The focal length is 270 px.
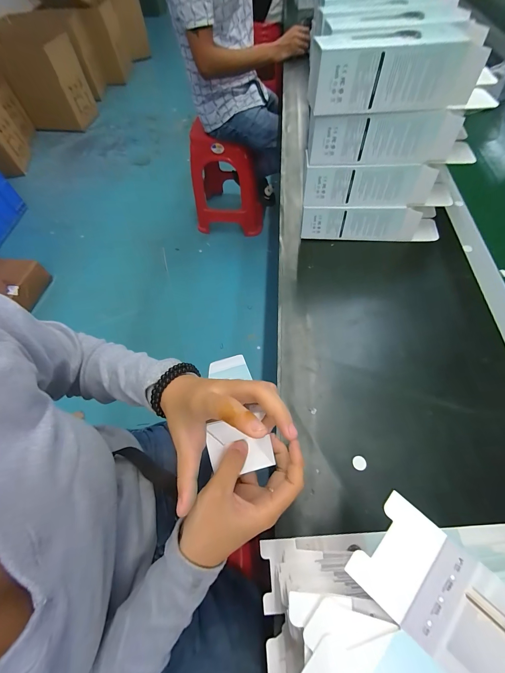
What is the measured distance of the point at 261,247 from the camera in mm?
1528

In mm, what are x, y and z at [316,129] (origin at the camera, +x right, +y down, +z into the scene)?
(85, -272, 366)

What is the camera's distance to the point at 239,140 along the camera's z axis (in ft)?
3.890

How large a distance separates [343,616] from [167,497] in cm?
30.1

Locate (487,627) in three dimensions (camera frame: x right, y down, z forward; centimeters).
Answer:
(13.0, 16.0, 14.4)

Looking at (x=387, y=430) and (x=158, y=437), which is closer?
(x=387, y=430)

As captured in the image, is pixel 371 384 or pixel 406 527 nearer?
pixel 406 527

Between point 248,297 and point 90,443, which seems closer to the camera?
point 90,443

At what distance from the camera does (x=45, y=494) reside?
182mm

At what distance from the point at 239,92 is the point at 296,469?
55.53 inches

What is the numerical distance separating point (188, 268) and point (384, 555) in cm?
170.3

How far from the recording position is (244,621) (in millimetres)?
389

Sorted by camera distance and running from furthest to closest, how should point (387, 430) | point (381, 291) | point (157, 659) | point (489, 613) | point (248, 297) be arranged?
point (248, 297) > point (381, 291) > point (387, 430) > point (157, 659) > point (489, 613)

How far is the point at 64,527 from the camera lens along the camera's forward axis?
19.1 centimetres

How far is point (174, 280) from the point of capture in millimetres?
1766

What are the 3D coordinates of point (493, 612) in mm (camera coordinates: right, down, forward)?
(135, 155, 147)

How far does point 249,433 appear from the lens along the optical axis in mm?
163

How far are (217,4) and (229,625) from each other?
1569mm

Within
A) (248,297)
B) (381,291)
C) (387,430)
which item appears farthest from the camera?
(248,297)

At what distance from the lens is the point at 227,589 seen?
16.63 inches

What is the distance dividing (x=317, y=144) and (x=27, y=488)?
478 mm

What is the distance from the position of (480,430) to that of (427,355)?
10.3cm

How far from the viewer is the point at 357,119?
352 millimetres
